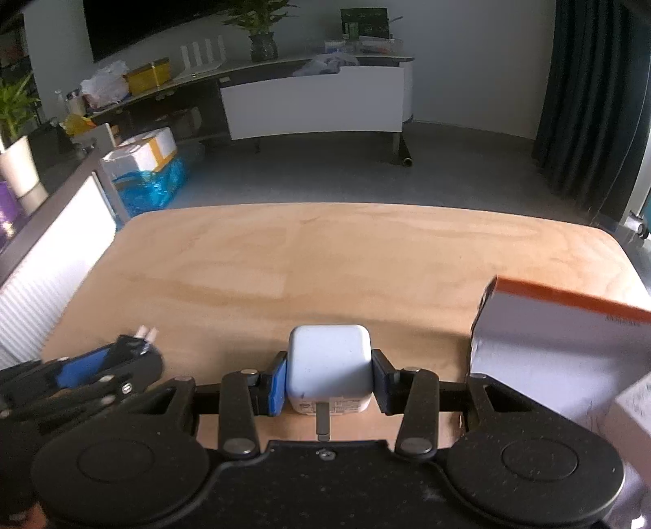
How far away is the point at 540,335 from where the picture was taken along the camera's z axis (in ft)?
0.490

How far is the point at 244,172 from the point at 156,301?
106.2 cm

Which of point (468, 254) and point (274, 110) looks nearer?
point (468, 254)

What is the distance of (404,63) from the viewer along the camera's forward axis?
789mm

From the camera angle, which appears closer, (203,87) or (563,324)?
(563,324)

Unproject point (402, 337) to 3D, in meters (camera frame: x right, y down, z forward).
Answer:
(0.045, 0.032, 0.177)

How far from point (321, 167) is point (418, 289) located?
39.55 inches

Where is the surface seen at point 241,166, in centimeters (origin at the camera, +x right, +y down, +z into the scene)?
(-36.7, -49.9, 117.4)

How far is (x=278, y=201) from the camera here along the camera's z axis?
3.199ft

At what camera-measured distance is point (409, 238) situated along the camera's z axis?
0.769ft

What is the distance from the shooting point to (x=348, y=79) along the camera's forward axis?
0.788 metres

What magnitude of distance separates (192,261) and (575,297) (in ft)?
0.897

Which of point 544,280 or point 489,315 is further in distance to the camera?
point 544,280

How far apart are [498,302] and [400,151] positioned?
1123 millimetres

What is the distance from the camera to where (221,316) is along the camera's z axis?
0.197m

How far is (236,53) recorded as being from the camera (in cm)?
100.5

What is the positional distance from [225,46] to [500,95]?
127.3cm

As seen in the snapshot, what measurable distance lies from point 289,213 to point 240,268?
0.238 feet

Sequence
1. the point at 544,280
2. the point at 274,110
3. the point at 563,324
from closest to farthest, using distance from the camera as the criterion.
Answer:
the point at 563,324
the point at 544,280
the point at 274,110

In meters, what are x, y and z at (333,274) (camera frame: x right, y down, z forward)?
(0.004, -0.007, 0.215)

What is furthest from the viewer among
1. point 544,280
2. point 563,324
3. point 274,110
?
point 274,110

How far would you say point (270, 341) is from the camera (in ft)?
0.598

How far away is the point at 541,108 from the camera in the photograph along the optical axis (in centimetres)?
101.3
